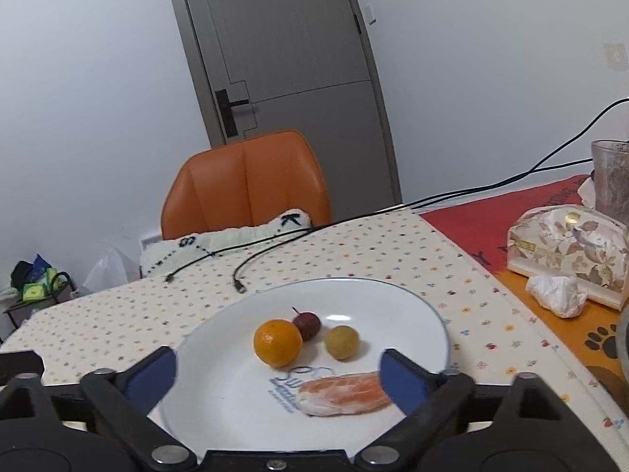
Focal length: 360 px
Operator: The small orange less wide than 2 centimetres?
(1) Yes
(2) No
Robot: (2) No
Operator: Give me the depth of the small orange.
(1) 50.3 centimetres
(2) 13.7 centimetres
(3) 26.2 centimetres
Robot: (3) 26.2 centimetres
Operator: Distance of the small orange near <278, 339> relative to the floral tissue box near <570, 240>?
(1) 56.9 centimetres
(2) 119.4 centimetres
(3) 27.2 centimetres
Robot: (3) 27.2 centimetres
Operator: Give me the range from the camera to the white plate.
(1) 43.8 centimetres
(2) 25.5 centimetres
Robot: (2) 25.5 centimetres
